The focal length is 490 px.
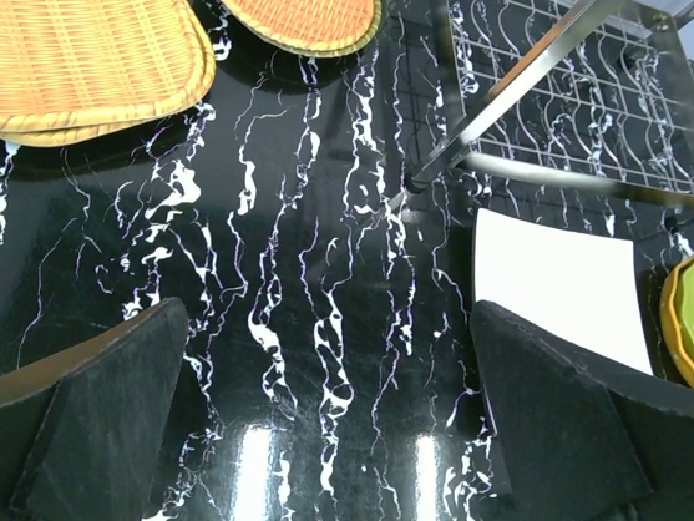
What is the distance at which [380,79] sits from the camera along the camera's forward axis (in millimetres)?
517

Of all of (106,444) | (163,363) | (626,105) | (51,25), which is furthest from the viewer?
(626,105)

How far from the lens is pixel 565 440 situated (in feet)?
0.309

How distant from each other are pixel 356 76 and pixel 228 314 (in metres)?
0.286

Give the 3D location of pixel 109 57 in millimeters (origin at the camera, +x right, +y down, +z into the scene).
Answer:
(-191, -163, 382)

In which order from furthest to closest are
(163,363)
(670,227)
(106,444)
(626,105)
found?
1. (626,105)
2. (670,227)
3. (163,363)
4. (106,444)

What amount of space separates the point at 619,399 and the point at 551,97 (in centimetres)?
61.8

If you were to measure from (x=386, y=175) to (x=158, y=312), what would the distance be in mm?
373

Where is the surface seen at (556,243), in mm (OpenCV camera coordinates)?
(219, -18, 510)

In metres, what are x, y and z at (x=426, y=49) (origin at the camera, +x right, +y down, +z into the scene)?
(0.092, -0.245, 0.558)

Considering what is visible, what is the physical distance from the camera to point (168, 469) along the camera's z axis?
33.0 centimetres

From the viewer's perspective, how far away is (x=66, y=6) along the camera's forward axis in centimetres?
38.4

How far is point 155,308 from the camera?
0.443 feet

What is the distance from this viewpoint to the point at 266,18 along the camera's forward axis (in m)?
0.449

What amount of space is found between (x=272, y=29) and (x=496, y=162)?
0.784 feet

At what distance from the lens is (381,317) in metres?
0.427

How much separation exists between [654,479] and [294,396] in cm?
32.9

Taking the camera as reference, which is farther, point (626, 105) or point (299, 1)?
point (626, 105)

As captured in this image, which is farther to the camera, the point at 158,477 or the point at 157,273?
the point at 157,273

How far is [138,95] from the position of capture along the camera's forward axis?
0.374 meters

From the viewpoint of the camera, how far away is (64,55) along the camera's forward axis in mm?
370

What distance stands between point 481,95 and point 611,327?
29.4 cm

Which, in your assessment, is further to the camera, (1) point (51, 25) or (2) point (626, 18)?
(2) point (626, 18)
